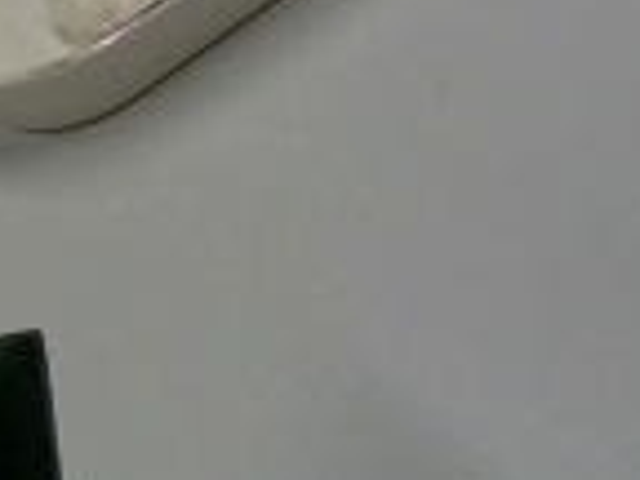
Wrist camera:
What's the z-distance of the spot at (473,246) from the camera? Roughly is fine.
The spot at (473,246) sits about 15 centimetres away.
Find the depth of the spot at (91,331). Roughly is fine.
Depth: 16 centimetres.
What distance is there between the spot at (126,451) and the spot at (11,180)? Roughly is fine.
roughly 8 centimetres
how much farther is the spot at (180,148) compared to the spot at (126,451)
Roughly is fine.
About 5 centimetres.
How far would I have to move to get from the spot at (180,148) to the spot at (633,46) in a straight line? Roughly is fine.
They're about 9 centimetres apart.
Estimate the distance from the camera to the spot at (633,46). Roughly is fine.
I'd estimate 18 centimetres.
